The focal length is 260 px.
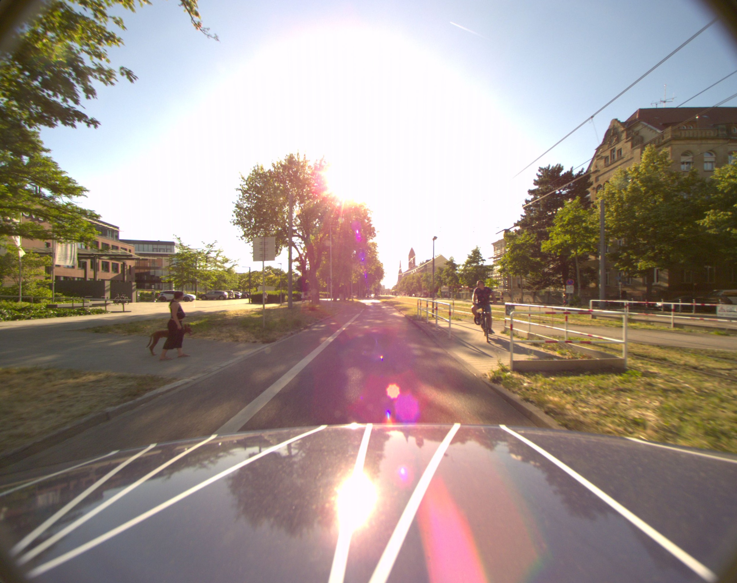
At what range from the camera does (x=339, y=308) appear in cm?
2824

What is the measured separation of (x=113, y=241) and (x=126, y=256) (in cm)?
4165

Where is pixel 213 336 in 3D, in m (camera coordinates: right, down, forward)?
(-5.81, 1.58, 9.63)

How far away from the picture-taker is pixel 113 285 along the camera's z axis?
97.3ft

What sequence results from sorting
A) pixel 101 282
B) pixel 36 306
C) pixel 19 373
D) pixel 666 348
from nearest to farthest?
1. pixel 19 373
2. pixel 666 348
3. pixel 36 306
4. pixel 101 282

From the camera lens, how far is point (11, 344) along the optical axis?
748cm

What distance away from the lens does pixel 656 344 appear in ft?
24.1

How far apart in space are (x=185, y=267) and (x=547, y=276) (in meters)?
55.7

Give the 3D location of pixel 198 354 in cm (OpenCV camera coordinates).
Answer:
(-485, 170, 730)

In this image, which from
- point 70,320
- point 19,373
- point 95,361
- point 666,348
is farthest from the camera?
point 70,320

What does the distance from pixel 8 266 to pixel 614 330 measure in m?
34.8

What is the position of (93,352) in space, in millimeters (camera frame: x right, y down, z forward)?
(-7510, 1583, 7024)

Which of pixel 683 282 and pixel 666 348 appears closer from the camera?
pixel 666 348

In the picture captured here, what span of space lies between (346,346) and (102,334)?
883cm

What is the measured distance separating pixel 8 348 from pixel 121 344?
236cm

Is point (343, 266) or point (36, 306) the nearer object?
point (36, 306)

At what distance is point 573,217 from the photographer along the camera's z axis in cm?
2353

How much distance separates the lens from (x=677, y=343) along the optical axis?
7641 millimetres

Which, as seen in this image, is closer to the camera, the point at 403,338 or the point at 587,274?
the point at 403,338

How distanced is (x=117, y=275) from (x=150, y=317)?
60.4m

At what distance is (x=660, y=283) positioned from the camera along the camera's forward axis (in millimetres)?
29314

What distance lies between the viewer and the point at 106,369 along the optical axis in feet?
18.8

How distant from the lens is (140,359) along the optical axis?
661 centimetres
